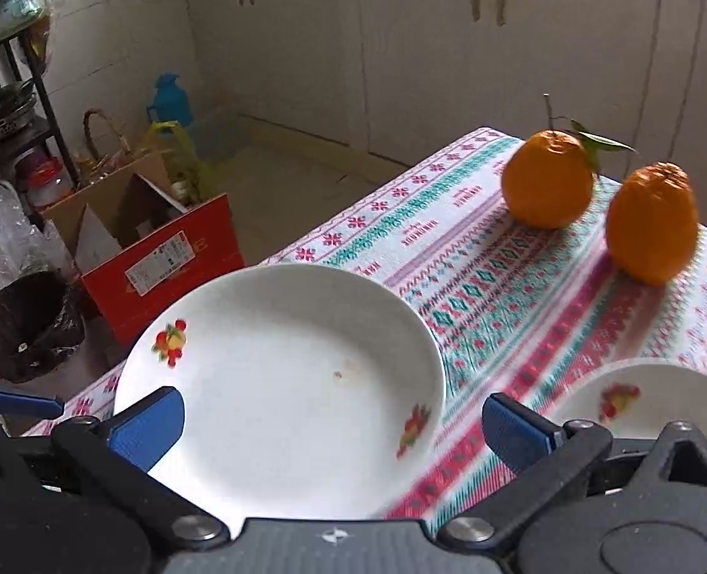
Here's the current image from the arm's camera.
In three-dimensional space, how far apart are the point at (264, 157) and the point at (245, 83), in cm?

29.6 centimeters

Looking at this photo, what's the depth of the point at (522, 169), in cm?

33.9 centimeters

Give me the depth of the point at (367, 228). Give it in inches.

14.7 inches

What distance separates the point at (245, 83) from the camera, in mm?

1555 millimeters

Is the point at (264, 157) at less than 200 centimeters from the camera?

yes

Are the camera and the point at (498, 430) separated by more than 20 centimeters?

no

